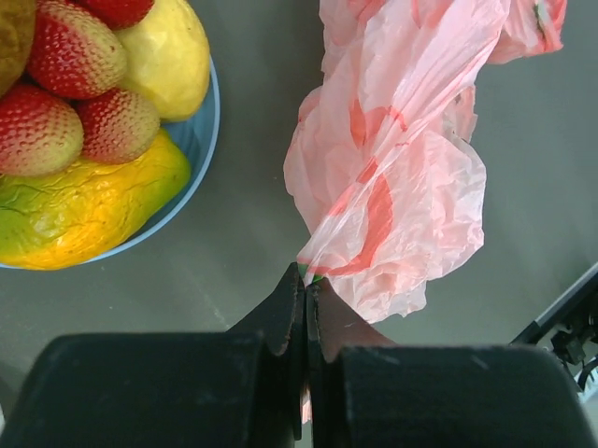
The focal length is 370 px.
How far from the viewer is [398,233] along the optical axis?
0.462ft

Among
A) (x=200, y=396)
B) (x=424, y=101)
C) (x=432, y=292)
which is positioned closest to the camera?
(x=200, y=396)

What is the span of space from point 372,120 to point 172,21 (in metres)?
0.121

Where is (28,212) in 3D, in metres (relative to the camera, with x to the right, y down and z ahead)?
(-0.129, -0.006, 0.169)

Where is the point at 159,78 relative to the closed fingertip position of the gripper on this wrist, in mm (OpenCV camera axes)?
(-74, -93, 35)

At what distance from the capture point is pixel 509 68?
0.345 meters

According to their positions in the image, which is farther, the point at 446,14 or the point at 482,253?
the point at 482,253

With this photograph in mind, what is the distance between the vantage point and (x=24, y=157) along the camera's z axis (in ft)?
0.446

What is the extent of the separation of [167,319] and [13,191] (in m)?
0.129

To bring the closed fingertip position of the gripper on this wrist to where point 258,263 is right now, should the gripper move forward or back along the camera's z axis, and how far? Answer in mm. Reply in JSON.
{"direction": "forward", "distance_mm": 130}

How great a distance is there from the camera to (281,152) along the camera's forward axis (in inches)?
10.96

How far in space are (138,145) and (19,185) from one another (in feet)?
0.195

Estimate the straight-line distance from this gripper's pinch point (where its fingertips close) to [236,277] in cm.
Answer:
13.7

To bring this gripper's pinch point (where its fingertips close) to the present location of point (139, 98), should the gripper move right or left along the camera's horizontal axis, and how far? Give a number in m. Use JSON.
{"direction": "left", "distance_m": 0.079}

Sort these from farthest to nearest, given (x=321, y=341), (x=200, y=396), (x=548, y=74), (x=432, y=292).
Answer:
(x=548, y=74) → (x=432, y=292) → (x=321, y=341) → (x=200, y=396)

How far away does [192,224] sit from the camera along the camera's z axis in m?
0.261

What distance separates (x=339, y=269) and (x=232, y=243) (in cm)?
15.8

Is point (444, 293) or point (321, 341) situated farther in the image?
point (444, 293)

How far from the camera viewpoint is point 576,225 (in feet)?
1.282

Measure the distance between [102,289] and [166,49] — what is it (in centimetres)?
16.1

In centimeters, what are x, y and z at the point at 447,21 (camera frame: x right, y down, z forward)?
(5.2, -7.3, 13.1)

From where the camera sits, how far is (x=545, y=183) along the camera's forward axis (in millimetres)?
371

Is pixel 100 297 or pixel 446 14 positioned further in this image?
pixel 100 297

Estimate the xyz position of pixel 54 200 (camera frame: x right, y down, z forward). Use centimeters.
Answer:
(-11.8, -1.2, 17.2)

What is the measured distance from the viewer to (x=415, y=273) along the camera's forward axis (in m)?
0.158

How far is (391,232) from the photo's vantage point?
13.8 centimetres

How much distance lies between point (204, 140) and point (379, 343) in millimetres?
196
